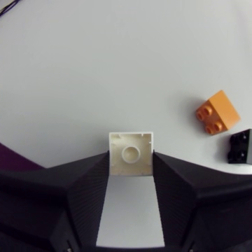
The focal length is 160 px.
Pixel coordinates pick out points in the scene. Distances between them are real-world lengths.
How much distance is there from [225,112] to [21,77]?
0.770ft

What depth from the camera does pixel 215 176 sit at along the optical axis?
0.170 ft

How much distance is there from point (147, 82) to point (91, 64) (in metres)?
0.065

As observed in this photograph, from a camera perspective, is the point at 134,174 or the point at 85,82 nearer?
the point at 134,174

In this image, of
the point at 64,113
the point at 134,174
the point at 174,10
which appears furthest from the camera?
the point at 174,10

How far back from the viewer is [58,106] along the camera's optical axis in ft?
0.513

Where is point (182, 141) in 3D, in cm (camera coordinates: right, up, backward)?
(5.3, -1.5, -14.2)

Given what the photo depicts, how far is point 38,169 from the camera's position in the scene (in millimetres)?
144

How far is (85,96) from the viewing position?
0.157 meters

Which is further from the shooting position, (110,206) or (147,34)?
(147,34)

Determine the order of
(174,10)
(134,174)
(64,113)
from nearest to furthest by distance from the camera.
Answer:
1. (134,174)
2. (64,113)
3. (174,10)

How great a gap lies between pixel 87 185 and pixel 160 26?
7.78 inches

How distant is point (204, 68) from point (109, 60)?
10.9 cm

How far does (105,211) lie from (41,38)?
23.7 cm

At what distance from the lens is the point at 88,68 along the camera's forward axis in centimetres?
16.4

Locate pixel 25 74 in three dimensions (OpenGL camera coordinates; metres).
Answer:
(-0.132, 0.064, -0.170)

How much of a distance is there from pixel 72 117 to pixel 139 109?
6.7 centimetres

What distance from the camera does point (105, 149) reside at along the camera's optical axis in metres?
0.145

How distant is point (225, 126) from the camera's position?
11.1 cm

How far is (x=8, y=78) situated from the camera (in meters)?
0.172

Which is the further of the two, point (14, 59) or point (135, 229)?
point (14, 59)

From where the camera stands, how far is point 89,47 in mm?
170

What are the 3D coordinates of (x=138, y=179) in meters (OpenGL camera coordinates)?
(0.011, -0.048, -0.138)
